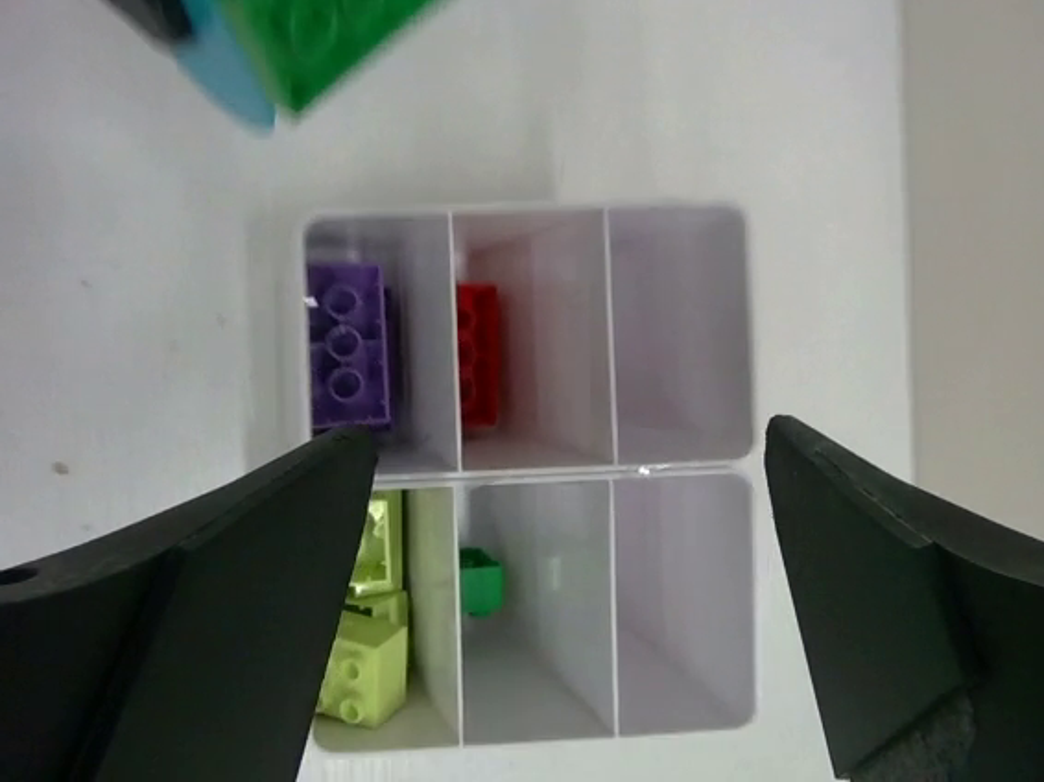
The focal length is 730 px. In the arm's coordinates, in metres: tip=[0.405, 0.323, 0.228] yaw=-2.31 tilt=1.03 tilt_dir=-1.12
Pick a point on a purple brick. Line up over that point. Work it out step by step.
Purple brick: pixel (345, 316)
Going straight down, the gripper lands at: (369, 411)
Error right in the image ≈ -0.010 m
Error up in the image ≈ 0.037 m
Image right, in the arm's axes = (cos(yaw), sin(yaw)) = (cos(-2.31), sin(-2.31)) = (-0.674, -0.739)
Image up, in the arm's axes = (-sin(yaw), cos(yaw)) = (0.739, -0.674)
Move = error right * image right + error up * image up = -0.010 * (-0.674, -0.739) + 0.037 * (0.739, -0.674) = (0.034, -0.018) m
New position = tip + move = (0.405, 0.323) + (0.034, -0.018) = (0.439, 0.305) m
Distance to move = sqrt(0.034^2 + (-0.018)^2) = 0.038 m
Already lined up (within 0.02 m)? 0.038 >= 0.02, so no
